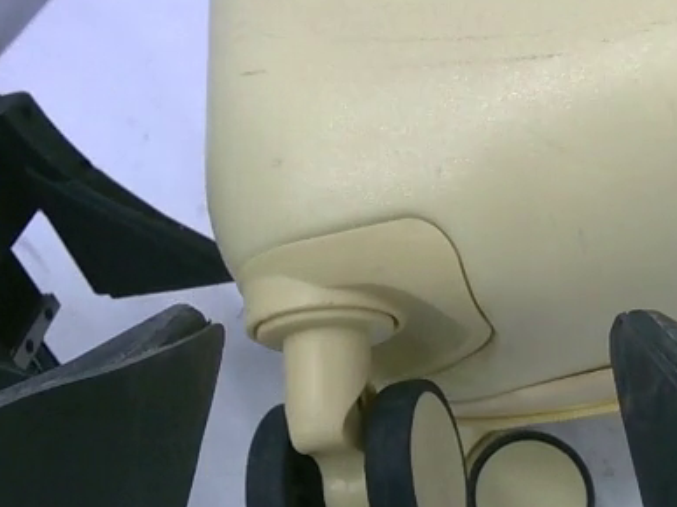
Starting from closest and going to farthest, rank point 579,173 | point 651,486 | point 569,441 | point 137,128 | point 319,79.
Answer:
point 651,486
point 579,173
point 319,79
point 569,441
point 137,128

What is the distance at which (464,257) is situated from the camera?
0.638ft

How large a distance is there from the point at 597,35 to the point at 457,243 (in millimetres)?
63

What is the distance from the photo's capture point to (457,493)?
0.218 metres

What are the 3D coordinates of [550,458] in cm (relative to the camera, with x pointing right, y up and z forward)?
(9.0, -8.7, 31.8)

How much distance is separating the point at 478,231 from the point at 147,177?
398 millimetres

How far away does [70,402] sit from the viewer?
9.8 centimetres

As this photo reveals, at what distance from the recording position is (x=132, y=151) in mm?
564

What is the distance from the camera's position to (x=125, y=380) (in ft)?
0.362

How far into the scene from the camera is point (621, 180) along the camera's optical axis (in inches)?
7.11

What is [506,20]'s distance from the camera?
0.631ft

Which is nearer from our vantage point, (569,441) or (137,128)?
(569,441)

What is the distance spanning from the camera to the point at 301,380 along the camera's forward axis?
0.689ft

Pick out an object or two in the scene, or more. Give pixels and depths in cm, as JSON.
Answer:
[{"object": "double caster", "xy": [417, 481], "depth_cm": 19.8}]

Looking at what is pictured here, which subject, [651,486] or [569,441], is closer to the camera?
[651,486]

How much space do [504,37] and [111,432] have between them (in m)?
0.137

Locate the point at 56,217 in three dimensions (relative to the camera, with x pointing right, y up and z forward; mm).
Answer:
(-120, 16, 341)

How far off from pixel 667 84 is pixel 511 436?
192mm
